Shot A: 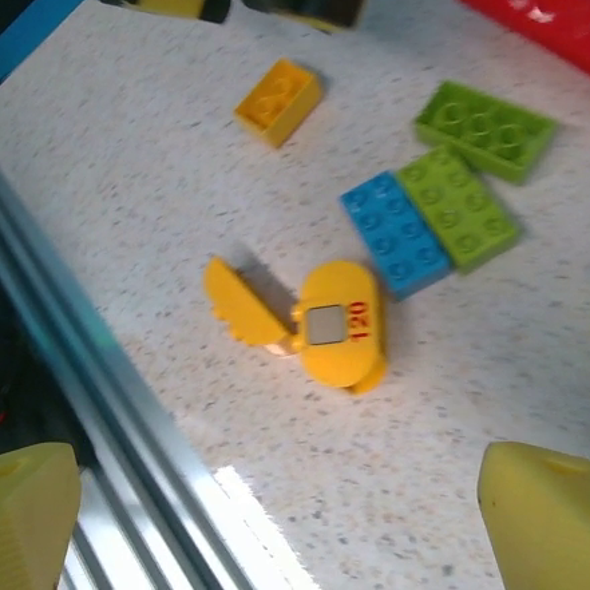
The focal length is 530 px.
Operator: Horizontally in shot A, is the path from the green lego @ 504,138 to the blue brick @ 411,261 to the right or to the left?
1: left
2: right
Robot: 1
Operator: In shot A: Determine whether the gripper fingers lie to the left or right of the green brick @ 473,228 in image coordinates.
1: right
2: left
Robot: 2
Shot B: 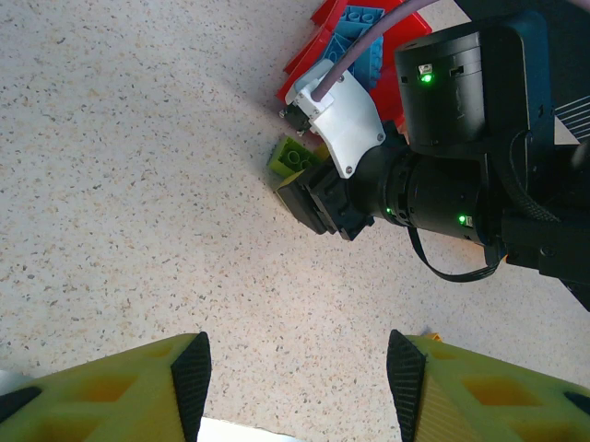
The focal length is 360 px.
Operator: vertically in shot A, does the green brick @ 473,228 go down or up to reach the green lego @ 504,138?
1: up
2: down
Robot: 1
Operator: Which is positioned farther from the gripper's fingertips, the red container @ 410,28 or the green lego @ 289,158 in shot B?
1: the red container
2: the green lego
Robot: 1
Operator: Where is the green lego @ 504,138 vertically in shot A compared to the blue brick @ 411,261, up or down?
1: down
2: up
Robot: 2
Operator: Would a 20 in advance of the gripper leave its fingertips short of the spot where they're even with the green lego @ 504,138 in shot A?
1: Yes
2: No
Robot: 2
